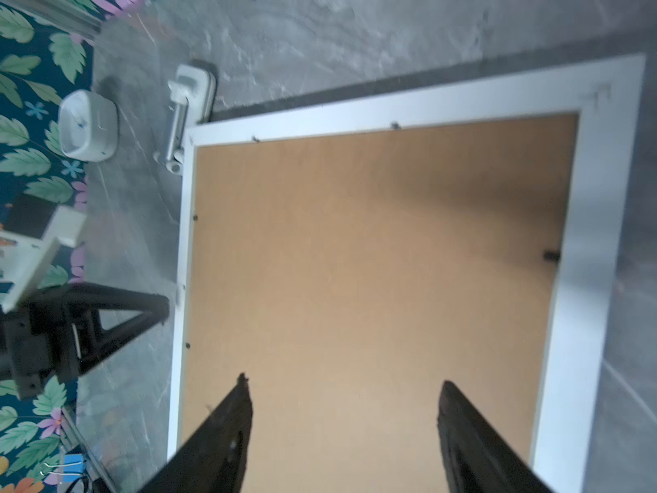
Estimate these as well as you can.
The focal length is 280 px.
quick check: the surface at column 83, row 167 or the surface at column 251, row 184 closer to cam? Answer in a sentence. Answer: The surface at column 251, row 184 is nearer.
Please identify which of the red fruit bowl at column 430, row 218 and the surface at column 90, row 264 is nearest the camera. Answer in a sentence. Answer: I can't tell, because I don't see any red fruit bowl.
I'd like the distance from the camera to the surface at column 209, row 188. No need to be exact. Tell me briefly. Answer: 31 centimetres, roughly.
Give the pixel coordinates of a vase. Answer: I can't answer that: there isn't a vase in the photo.
Give a pixel on the board, and its distance along the optical axis in centimetres. Answer: column 378, row 257, 19 centimetres
